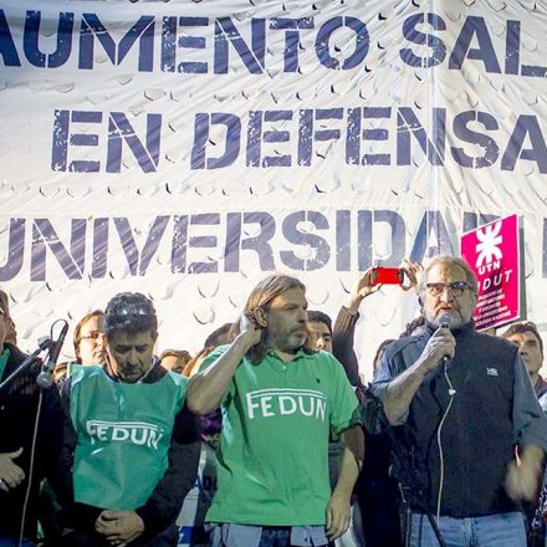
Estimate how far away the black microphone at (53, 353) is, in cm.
360.3
